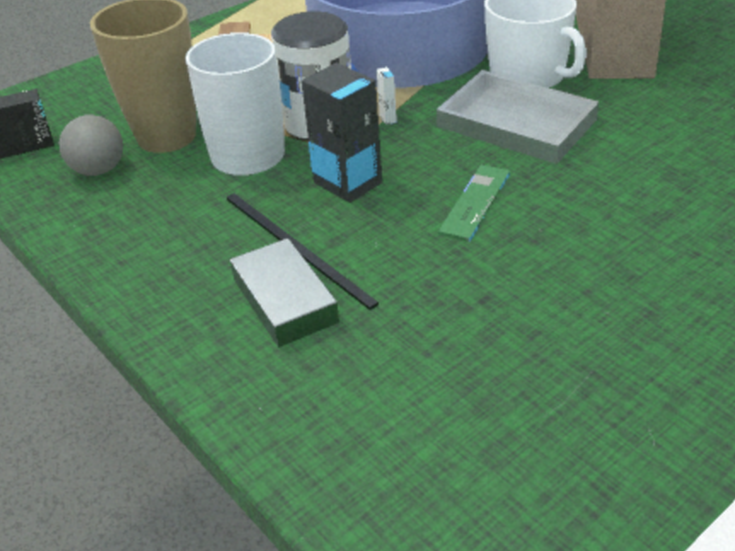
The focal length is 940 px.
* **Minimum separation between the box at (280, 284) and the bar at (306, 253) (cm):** 0.7cm
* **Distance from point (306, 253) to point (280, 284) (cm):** 6.5cm
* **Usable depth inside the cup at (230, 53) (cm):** 10.9cm
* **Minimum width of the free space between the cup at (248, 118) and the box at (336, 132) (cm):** 4.8cm
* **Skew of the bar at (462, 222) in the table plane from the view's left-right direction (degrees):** 65°
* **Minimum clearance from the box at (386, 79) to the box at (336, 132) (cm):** 7.8cm
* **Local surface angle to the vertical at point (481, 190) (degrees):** 90°
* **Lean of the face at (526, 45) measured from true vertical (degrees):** 4°
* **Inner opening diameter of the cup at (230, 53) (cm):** 7.5cm
